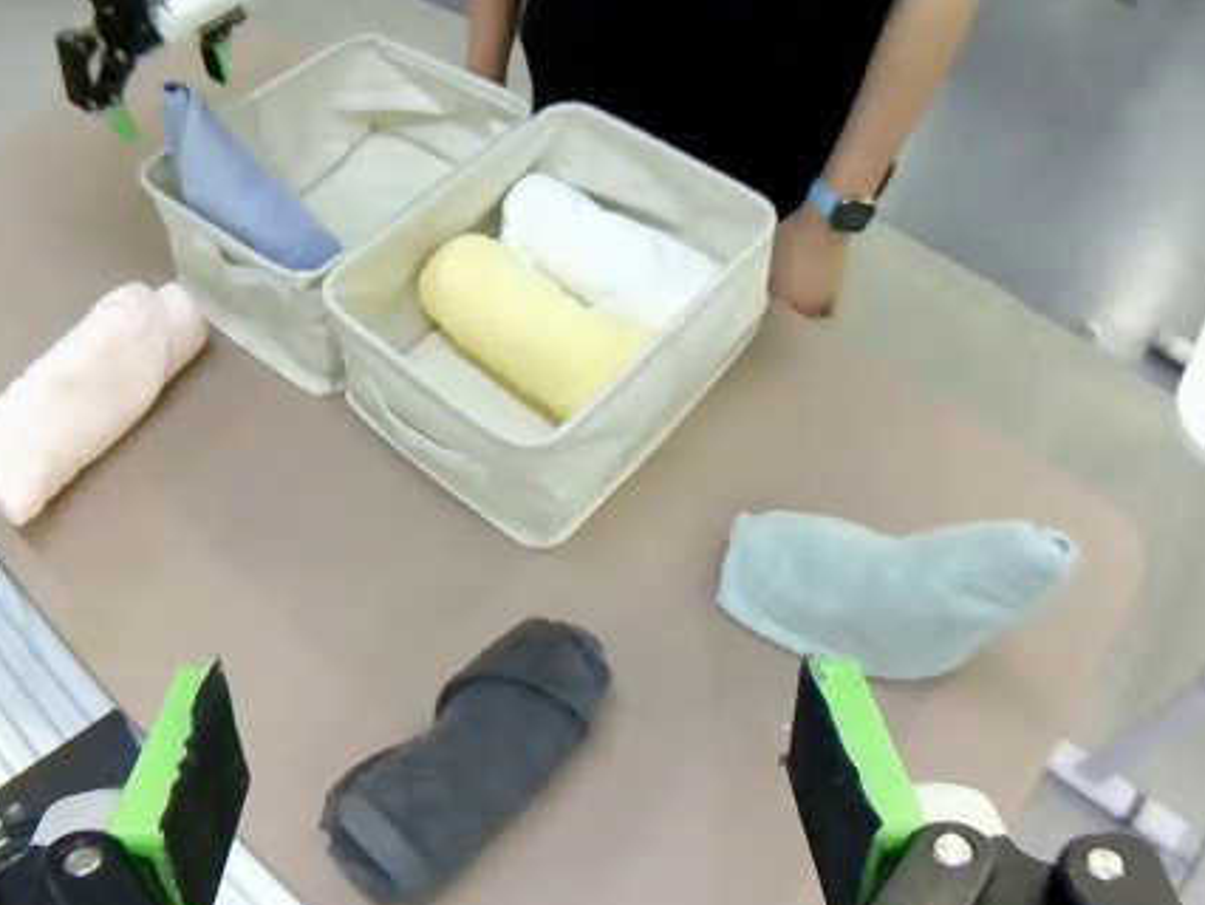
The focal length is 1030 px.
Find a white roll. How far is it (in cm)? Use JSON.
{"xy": [618, 261], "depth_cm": 77.1}
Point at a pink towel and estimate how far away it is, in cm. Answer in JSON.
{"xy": [103, 374], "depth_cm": 76.2}
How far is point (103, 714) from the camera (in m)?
0.811
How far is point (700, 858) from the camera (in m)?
0.594
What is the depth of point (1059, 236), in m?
2.137
